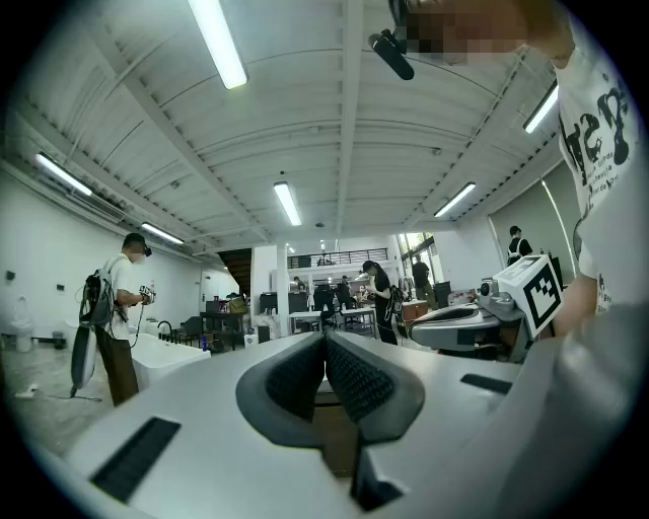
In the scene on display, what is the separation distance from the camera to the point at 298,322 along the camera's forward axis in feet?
13.490

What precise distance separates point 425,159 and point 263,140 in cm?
254.4

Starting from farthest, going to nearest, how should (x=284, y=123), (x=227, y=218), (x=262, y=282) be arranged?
(x=262, y=282) → (x=227, y=218) → (x=284, y=123)

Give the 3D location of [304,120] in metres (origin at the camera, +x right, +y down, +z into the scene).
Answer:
(-0.217, -1.610, 1.456)

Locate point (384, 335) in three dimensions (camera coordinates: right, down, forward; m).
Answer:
(0.950, 1.220, 2.120)

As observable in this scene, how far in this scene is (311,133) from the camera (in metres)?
1.628

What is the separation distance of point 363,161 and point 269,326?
3889mm

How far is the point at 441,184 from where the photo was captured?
2601 mm

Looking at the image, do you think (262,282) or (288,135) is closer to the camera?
(288,135)

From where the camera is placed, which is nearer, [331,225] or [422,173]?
[422,173]

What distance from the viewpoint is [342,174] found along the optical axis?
2.199 metres

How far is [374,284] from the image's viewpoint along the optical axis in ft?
7.577

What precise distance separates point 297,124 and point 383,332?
3105mm

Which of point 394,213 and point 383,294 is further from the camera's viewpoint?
point 394,213

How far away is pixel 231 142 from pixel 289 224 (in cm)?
257.3

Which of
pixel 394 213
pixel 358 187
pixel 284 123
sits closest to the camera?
pixel 284 123

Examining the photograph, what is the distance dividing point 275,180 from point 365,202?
1.963 metres

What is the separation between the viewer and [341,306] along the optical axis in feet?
13.668

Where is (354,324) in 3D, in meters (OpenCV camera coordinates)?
(0.858, 1.896, 3.962)

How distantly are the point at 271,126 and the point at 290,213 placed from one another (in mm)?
1542

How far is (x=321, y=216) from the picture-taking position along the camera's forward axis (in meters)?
3.767

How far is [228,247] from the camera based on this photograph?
4479 mm

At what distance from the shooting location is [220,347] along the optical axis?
10.128 feet
